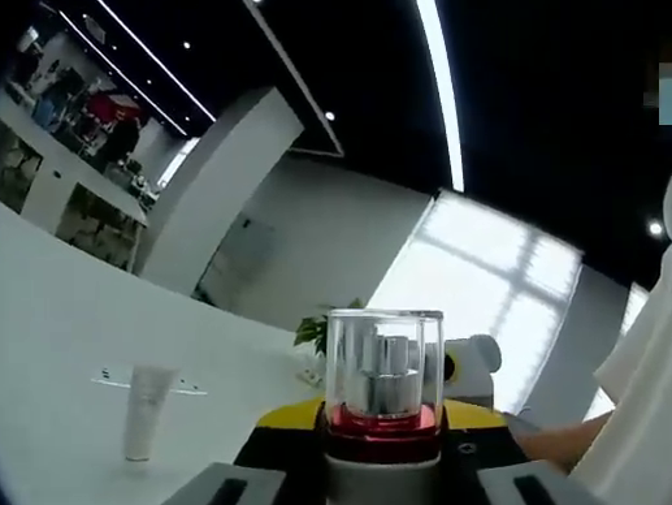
the white bottle at (x=382, y=500) vs the point at (x=484, y=137) farther	point at (x=484, y=137)
est. distance the white bottle at (x=382, y=500) to the point at (x=484, y=137) (cm)	259
estimated 3D distance, the point at (x=441, y=238) to the point at (x=333, y=232) (cm)	118
camera depth of the point at (x=488, y=314) (cm)	216
estimated depth of the point at (x=333, y=232) (cm)	309
